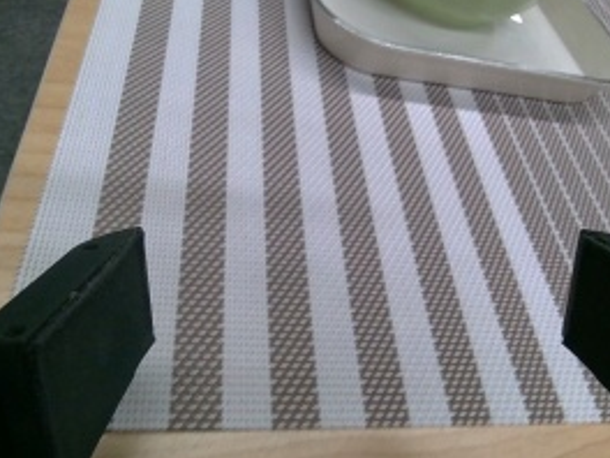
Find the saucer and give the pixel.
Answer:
(470, 47)

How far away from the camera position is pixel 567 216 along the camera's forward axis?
0.180 m

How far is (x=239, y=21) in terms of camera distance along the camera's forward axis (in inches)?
7.83

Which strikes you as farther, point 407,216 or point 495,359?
point 407,216

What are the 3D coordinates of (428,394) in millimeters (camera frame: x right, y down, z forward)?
(31, 42, 127)

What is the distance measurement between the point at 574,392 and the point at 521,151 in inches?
3.76

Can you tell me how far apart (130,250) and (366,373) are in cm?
7.0

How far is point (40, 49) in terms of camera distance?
1.092m

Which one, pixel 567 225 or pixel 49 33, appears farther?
pixel 49 33

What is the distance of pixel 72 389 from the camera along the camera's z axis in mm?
67

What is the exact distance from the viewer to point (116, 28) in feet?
0.585

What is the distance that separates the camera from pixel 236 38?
0.193 m

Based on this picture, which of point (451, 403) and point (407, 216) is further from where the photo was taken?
point (407, 216)

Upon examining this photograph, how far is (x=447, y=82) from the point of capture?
20.4 cm

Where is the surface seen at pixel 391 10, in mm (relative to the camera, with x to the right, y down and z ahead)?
(41, -103, 234)

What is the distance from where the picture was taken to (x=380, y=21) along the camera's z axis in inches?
8.83

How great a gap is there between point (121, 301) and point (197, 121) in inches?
3.71

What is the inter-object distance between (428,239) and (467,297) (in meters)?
0.022
